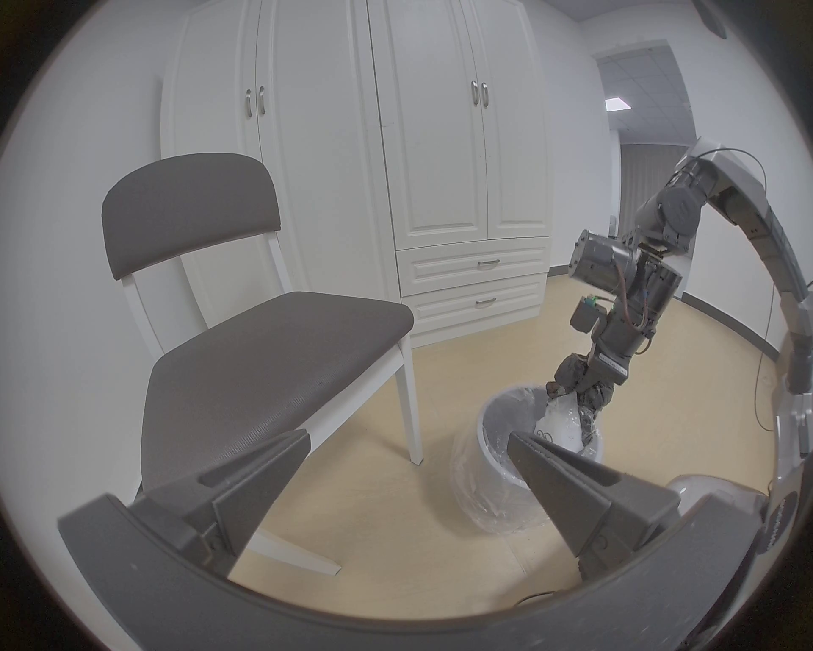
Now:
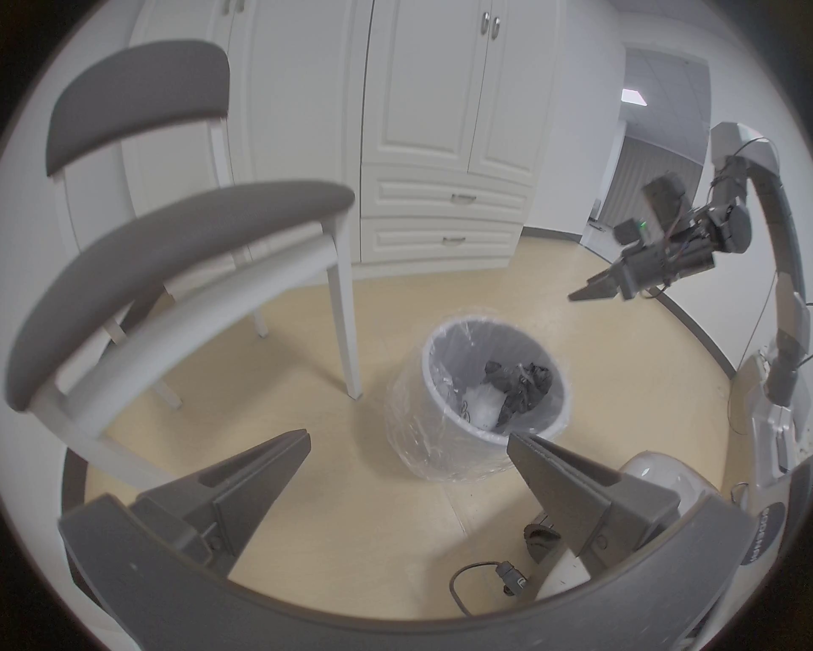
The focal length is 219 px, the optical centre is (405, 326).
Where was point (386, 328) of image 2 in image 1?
[437, 395]
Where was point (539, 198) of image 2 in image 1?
[556, 237]
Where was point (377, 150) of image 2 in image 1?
[407, 237]
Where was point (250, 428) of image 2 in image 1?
[324, 495]
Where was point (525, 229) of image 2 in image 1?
[550, 270]
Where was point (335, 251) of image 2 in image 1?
[402, 356]
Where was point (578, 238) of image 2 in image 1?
hidden
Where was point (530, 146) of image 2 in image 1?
[538, 199]
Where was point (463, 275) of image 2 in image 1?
[500, 332]
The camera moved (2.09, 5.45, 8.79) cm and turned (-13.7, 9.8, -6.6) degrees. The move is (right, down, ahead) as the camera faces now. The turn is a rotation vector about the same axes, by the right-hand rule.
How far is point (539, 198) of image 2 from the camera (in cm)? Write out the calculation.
Same point in image 1: (556, 237)
Lens distortion: too large to triangulate
Depth ≈ 146.8 cm
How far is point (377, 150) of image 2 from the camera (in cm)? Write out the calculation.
Same point in image 1: (407, 237)
Lens distortion: too large to triangulate
Depth ≈ 57.3 cm
